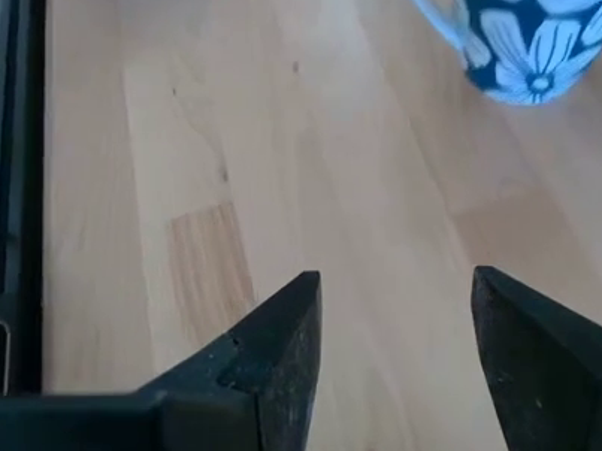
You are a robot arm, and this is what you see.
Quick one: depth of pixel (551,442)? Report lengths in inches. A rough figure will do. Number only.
3
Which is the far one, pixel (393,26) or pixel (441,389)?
pixel (393,26)
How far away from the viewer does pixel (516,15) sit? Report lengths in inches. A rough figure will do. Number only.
7
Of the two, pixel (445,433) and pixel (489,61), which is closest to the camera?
pixel (445,433)
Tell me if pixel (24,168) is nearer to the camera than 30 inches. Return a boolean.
true
